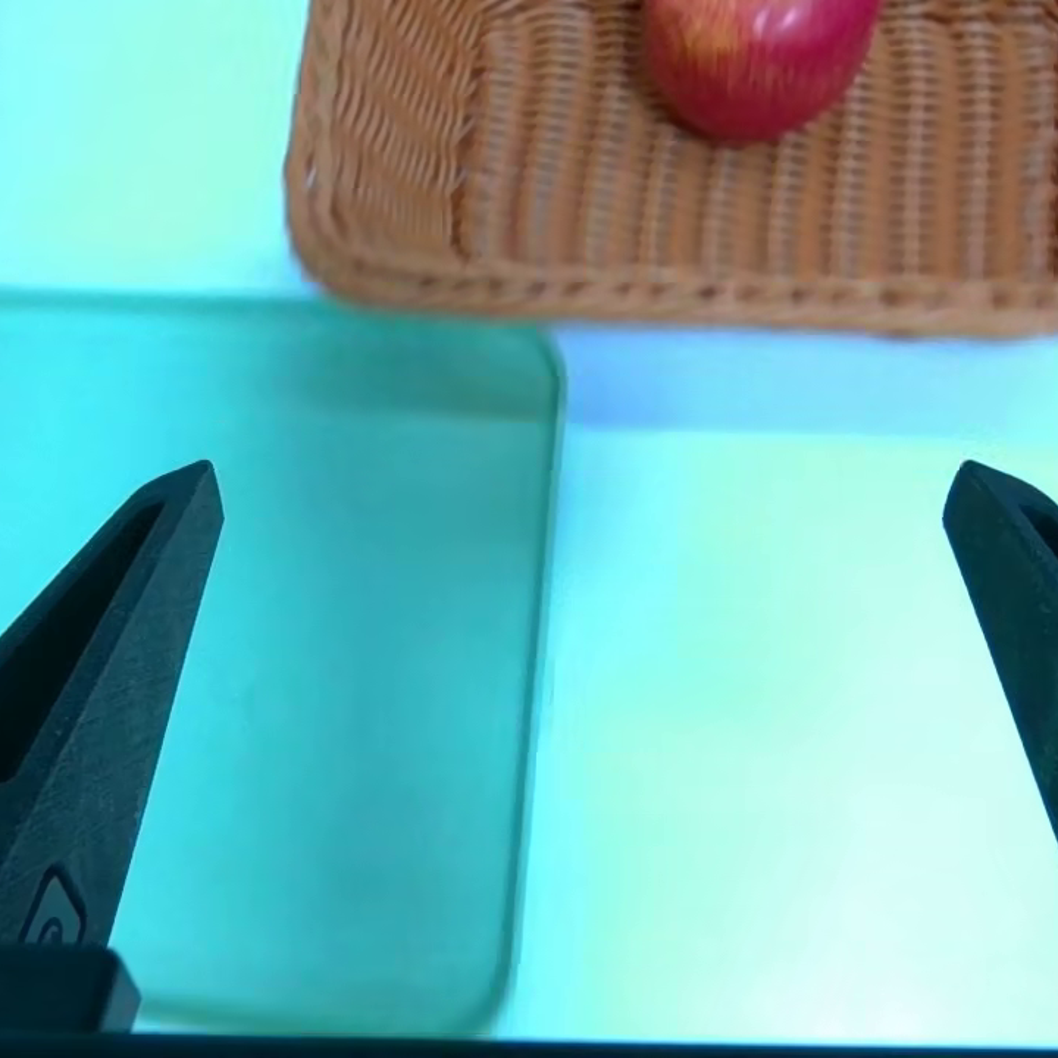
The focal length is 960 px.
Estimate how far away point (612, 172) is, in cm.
36.7
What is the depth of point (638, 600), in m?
0.347
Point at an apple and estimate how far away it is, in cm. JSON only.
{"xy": [754, 60], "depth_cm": 31.1}
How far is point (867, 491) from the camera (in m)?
0.345
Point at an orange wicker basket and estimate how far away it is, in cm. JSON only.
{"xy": [1054, 178], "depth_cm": 34.5}
